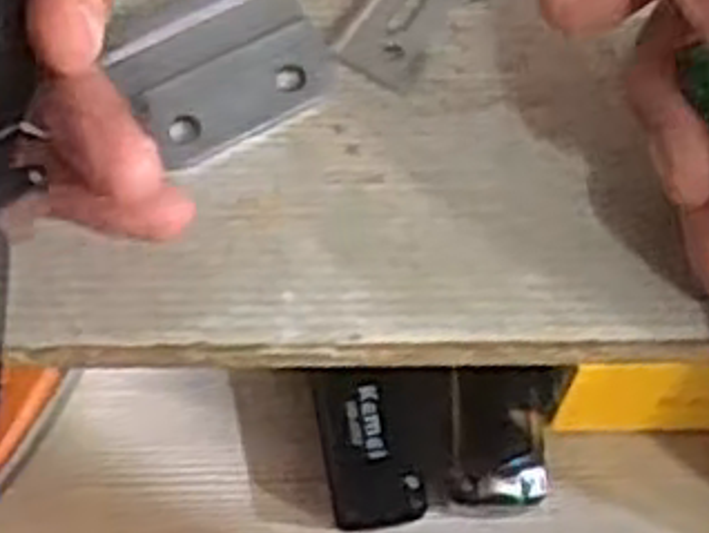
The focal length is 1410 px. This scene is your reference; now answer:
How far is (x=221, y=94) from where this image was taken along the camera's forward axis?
11.26 inches

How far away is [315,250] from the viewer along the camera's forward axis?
274 millimetres

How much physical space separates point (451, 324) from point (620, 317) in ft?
0.106

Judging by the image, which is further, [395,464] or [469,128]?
[395,464]

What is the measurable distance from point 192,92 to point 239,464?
0.265m

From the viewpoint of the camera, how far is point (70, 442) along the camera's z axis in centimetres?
52.8

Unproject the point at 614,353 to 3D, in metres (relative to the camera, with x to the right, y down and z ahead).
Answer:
(0.049, 0.016, 0.269)

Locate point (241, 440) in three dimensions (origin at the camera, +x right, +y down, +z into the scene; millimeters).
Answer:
(-42, 64, 531)

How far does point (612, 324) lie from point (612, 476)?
0.922 ft

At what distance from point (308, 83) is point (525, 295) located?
0.062 meters

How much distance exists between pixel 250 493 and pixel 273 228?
0.864 ft

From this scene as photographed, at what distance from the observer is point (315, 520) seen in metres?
0.517

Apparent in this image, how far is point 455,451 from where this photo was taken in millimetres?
505

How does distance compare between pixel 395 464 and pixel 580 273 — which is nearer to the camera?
pixel 580 273

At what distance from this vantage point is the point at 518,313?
0.270 meters

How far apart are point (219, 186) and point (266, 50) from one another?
0.104 feet

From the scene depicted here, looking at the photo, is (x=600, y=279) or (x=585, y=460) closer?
(x=600, y=279)

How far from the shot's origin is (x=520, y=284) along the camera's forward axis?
0.273 metres

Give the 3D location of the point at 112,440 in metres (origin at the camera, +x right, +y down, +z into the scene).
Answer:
(-0.089, 0.064, 0.529)

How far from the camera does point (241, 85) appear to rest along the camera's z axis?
28.7cm

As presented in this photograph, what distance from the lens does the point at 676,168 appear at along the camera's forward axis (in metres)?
0.243
